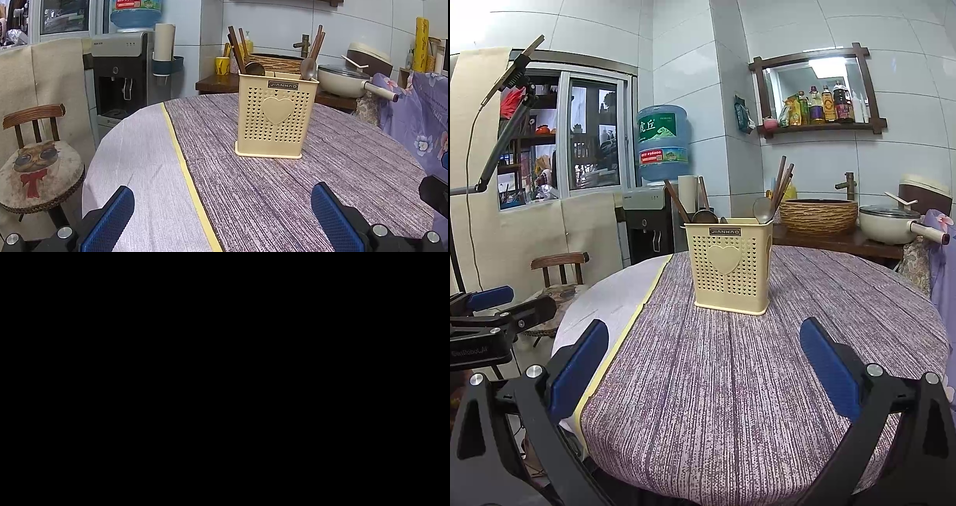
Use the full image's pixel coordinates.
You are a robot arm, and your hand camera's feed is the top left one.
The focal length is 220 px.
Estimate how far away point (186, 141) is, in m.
0.456
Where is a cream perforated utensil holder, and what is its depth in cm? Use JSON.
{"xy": [273, 119], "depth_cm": 38.0}
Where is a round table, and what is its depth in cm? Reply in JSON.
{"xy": [293, 204], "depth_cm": 28.6}
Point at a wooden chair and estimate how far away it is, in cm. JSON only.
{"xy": [37, 169], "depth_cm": 44.7}
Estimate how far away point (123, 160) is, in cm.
37.0
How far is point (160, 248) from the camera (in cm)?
20.6
